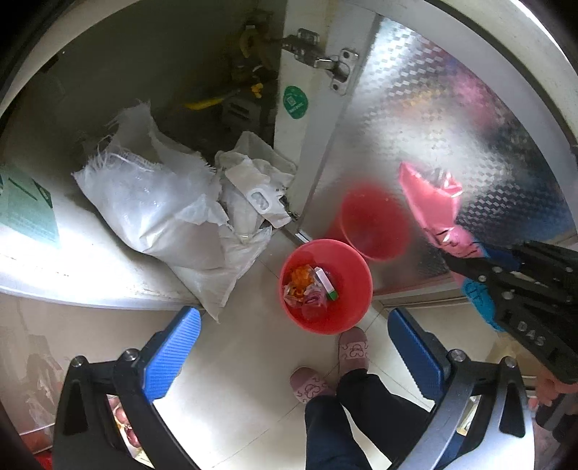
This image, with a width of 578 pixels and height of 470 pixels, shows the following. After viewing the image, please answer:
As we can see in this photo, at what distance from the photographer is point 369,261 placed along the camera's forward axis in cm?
49.6

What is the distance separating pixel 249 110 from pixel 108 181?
323 millimetres

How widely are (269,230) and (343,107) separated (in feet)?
1.401

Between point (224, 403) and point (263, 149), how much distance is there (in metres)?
0.768

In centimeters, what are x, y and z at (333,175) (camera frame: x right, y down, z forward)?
(6.8, -11.2, 34.9)

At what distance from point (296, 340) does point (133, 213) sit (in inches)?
23.81

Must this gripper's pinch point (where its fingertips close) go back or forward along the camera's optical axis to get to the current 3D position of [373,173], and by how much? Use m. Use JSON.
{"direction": "forward", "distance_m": 0.155}

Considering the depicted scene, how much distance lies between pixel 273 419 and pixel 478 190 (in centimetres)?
82.8

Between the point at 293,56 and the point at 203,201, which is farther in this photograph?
the point at 203,201

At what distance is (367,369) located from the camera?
2.002 feet

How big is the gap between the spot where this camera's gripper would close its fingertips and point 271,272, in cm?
60.0

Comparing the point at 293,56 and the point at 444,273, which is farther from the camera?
the point at 444,273

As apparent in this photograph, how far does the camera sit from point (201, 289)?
527 millimetres

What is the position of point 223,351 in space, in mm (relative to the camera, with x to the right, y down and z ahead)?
(-227, 354, 632)

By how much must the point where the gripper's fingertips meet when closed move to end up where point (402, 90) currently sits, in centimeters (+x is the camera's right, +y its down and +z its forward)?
(10.6, -18.1, 2.5)

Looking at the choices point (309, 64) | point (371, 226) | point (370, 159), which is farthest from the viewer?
point (371, 226)

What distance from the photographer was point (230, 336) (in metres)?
0.650

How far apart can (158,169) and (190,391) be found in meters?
0.715

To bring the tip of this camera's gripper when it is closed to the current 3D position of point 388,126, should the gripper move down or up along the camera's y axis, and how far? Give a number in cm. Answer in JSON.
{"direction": "up", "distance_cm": 16.6}

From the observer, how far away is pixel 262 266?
2.380 feet

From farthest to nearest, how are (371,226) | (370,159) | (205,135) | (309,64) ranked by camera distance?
(205,135), (371,226), (370,159), (309,64)

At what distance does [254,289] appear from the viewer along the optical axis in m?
0.701

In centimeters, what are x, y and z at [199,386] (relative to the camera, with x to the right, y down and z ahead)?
(-31.4, 48.5, 58.5)

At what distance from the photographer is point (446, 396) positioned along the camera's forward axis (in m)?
0.043

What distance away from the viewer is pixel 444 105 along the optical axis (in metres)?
0.137

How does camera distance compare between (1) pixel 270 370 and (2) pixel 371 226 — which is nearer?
(2) pixel 371 226

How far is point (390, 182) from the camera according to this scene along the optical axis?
0.900 ft
